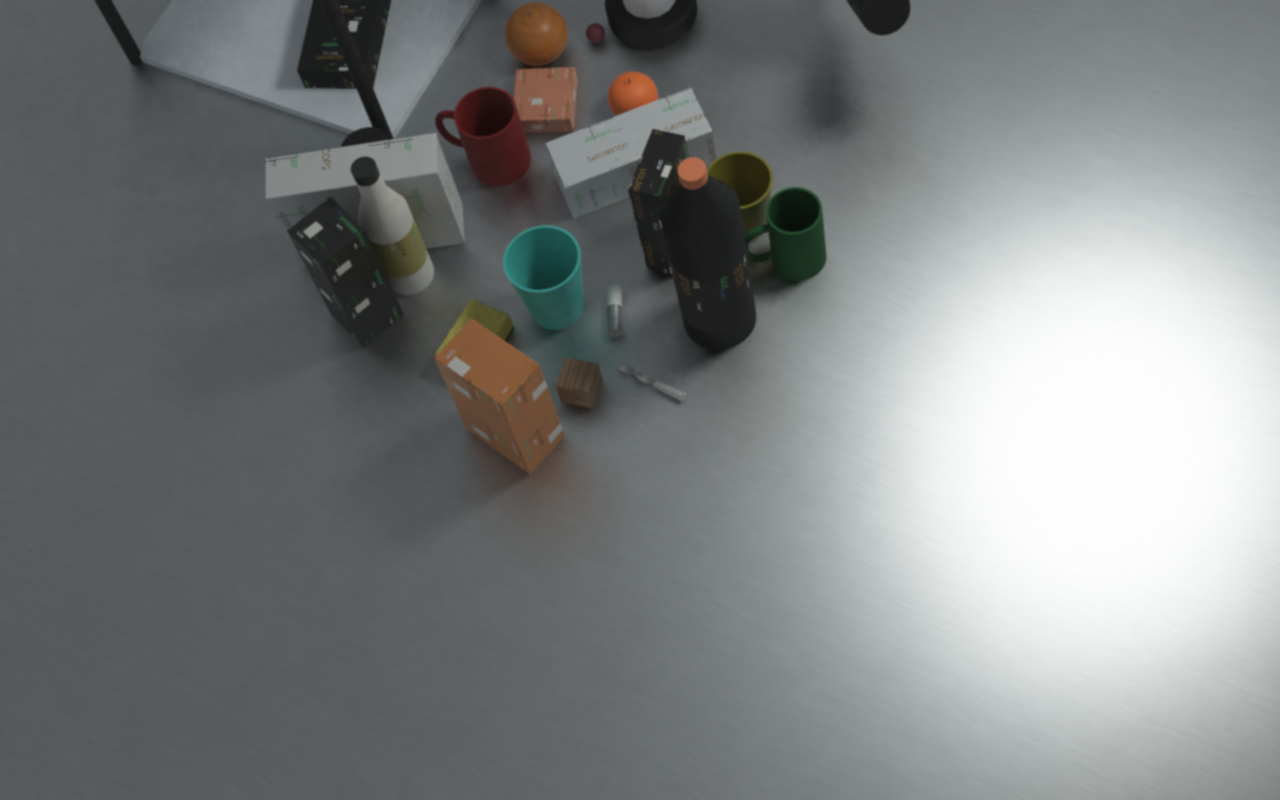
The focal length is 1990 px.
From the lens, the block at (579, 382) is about 231 cm away.
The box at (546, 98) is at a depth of 253 cm.
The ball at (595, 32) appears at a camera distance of 257 cm.
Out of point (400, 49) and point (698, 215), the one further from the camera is point (400, 49).
